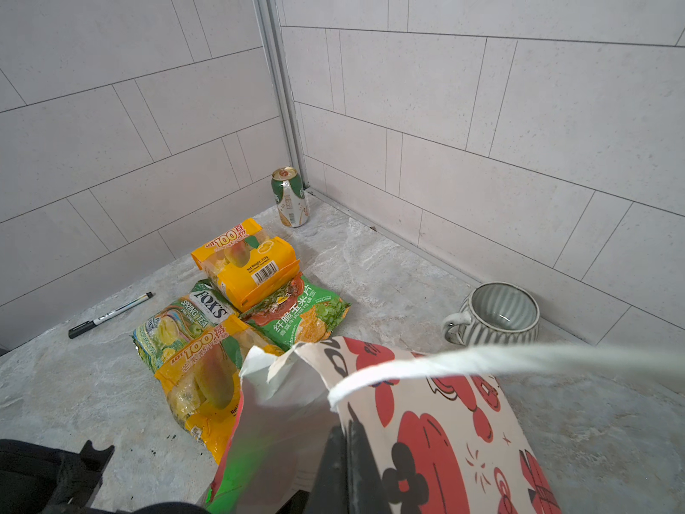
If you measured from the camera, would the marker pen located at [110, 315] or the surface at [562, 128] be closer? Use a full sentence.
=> Of the marker pen located at [110, 315] and the surface at [562, 128], nearest the camera position is the surface at [562, 128].
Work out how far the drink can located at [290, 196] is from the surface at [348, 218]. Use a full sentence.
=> The Euclidean distance from the drink can located at [290, 196] to the surface at [348, 218] measures 0.143 m.
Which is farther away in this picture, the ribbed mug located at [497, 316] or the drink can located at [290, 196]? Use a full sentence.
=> Of the ribbed mug located at [497, 316] and the drink can located at [290, 196], the one farther from the camera is the drink can.
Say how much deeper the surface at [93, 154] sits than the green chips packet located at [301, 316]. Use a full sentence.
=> The depth gap between the green chips packet located at [301, 316] and the farther surface at [93, 154] is 0.087 m.
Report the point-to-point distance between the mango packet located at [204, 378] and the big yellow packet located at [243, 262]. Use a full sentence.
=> The distance of the mango packet located at [204, 378] from the big yellow packet located at [243, 262] is about 0.191 m.
